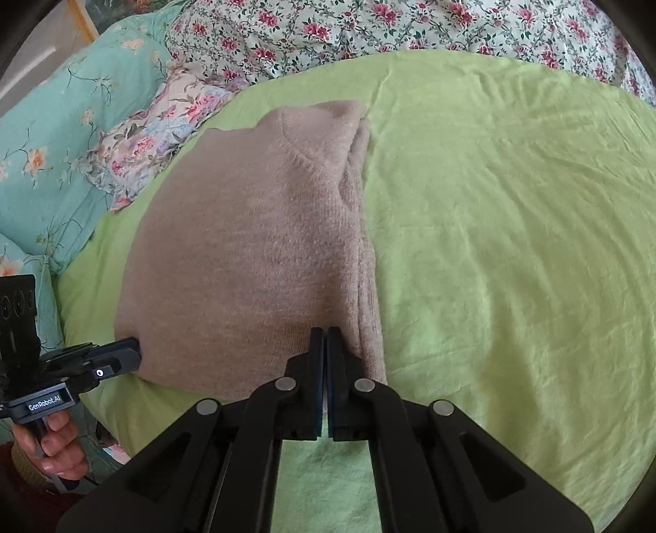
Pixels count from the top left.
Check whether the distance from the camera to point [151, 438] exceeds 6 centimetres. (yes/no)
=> yes
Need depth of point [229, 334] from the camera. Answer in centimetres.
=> Somewhere near 11.3 centimetres.
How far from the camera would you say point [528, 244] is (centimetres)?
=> Around 12.1 centimetres.
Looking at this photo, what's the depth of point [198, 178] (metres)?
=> It's 0.176 metres away.
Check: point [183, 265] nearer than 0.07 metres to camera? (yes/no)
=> no
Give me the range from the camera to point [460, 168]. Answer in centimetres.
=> I'd say 17.7 centimetres.
